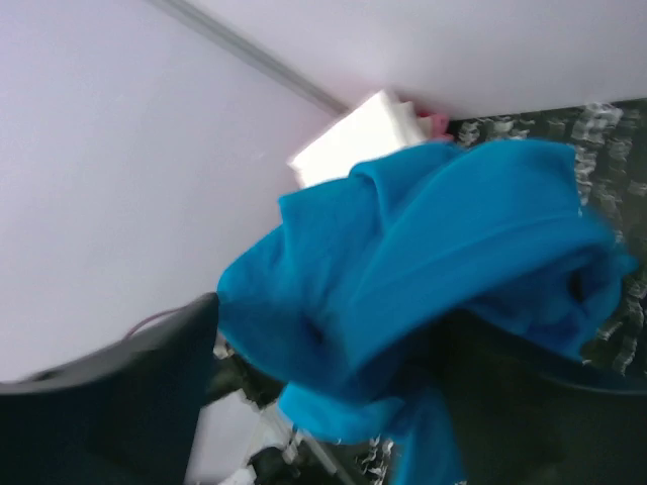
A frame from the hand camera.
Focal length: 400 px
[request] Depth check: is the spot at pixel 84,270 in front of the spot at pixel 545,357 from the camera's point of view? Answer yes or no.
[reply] no
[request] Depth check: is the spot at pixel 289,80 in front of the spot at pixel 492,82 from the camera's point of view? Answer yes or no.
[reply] no
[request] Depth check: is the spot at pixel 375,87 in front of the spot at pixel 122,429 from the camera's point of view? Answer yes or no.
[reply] no
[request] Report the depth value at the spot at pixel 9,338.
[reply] ~71.5 cm
